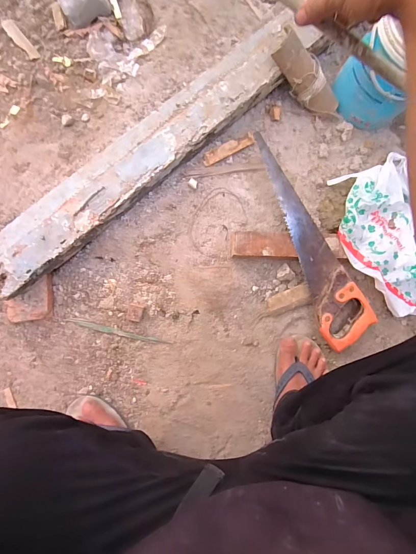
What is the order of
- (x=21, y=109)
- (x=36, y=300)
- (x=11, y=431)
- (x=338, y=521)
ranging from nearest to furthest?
(x=338, y=521)
(x=11, y=431)
(x=36, y=300)
(x=21, y=109)

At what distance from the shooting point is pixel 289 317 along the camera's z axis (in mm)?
651

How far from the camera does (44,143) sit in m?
0.67

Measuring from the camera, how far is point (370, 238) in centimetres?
61.5

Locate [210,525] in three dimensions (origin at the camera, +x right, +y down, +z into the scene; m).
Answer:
(0.002, 0.195, 0.243)

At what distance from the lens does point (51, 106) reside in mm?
687

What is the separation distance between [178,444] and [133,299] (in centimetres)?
29.8

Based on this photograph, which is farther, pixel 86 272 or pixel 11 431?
pixel 86 272

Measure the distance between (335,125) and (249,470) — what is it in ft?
2.37

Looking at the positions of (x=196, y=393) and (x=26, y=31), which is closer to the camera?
(x=196, y=393)

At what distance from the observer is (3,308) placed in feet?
2.06

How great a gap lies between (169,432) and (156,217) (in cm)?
42.6

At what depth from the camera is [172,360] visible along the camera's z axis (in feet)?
2.06

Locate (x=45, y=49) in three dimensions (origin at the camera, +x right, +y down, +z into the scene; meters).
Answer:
(-0.372, -0.522, 0.713)

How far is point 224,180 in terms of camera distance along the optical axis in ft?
2.19

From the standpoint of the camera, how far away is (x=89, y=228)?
1.919 feet

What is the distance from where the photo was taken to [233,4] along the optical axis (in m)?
0.71

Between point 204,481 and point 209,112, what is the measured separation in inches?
24.26

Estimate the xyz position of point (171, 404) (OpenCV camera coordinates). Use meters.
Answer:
(-0.072, 0.251, 0.613)

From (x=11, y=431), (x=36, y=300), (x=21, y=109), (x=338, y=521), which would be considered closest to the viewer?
(x=338, y=521)

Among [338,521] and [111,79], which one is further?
[111,79]

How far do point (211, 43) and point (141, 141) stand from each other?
318mm

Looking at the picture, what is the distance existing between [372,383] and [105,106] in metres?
0.74
